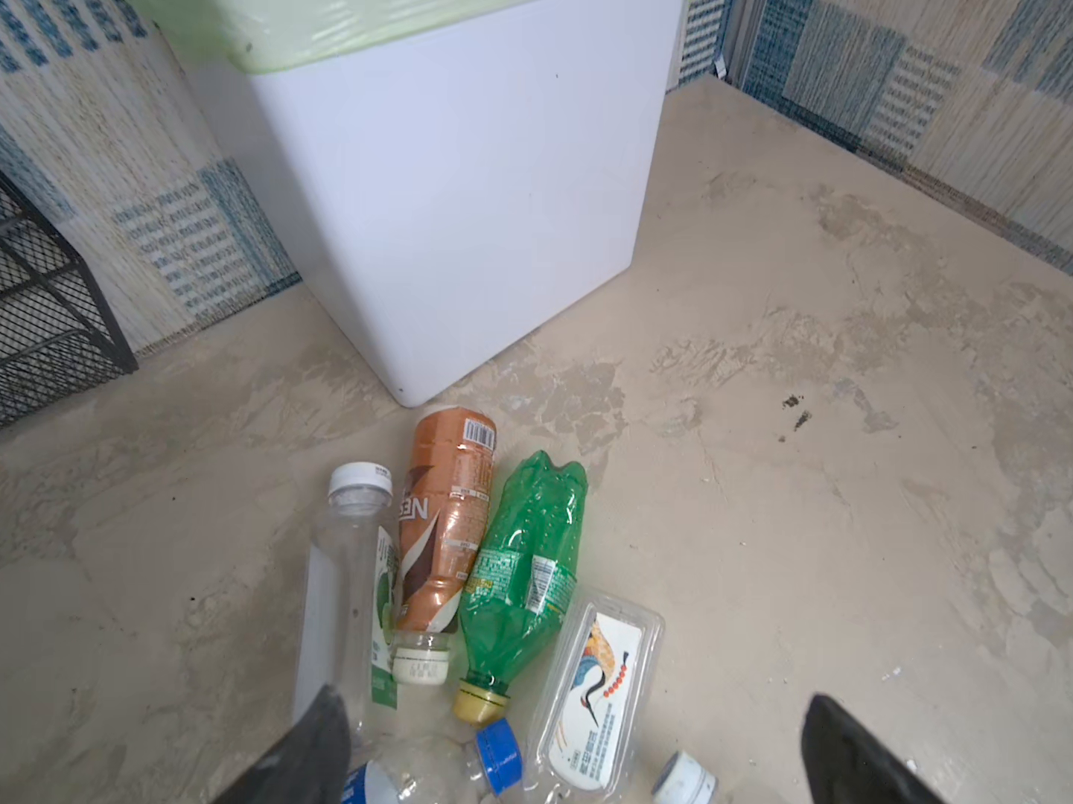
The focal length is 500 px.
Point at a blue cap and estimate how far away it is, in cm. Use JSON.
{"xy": [496, 739], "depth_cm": 26.5}
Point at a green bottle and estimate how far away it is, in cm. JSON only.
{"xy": [516, 600], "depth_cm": 31.4}
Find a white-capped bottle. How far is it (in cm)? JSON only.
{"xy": [600, 674], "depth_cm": 26.6}
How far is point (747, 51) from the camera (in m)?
0.713
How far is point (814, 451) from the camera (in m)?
0.408
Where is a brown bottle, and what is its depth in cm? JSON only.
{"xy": [451, 457], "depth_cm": 32.7}
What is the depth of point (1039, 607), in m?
0.350
